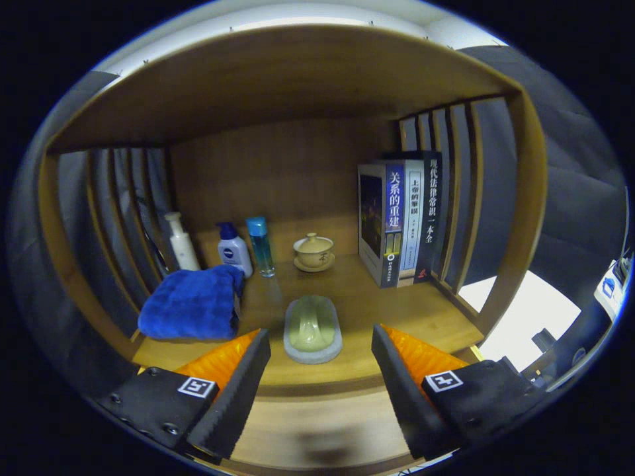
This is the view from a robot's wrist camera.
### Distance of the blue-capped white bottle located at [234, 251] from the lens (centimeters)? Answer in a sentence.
The z-distance from the camera to the blue-capped white bottle located at [234, 251] is 42.9 cm.

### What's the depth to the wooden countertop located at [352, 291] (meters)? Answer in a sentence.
The camera is separated from the wooden countertop located at [352, 291] by 0.363 m.

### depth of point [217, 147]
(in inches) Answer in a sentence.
Point [217, 147] sits 16.3 in from the camera.

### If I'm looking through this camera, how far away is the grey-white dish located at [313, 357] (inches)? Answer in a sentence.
The grey-white dish located at [313, 357] sits 8.3 in from the camera.

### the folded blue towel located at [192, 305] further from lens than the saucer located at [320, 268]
No

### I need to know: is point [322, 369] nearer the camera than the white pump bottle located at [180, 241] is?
Yes

